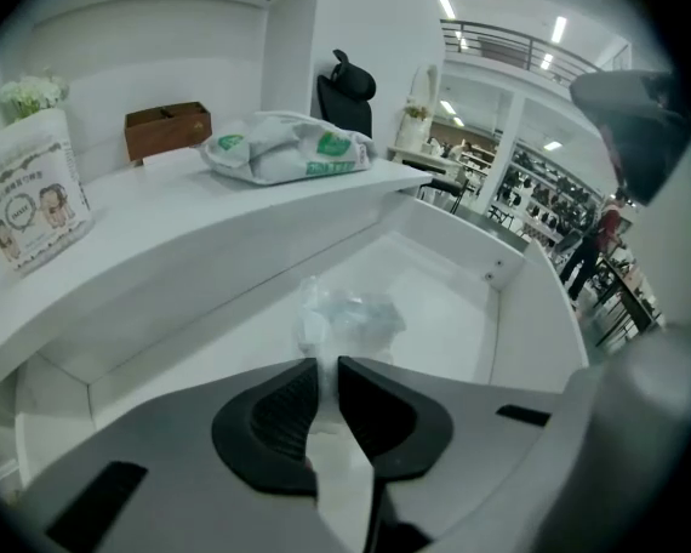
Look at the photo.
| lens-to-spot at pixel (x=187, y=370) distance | 11.5 cm |
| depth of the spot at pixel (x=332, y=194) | 12.8 cm |
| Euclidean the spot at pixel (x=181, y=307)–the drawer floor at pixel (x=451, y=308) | 31.1 cm |
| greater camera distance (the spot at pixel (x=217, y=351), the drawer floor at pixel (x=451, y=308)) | the drawer floor at pixel (x=451, y=308) |
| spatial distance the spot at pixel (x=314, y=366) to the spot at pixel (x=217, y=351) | 10.8 cm |
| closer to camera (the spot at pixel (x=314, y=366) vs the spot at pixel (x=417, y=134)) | the spot at pixel (x=314, y=366) |
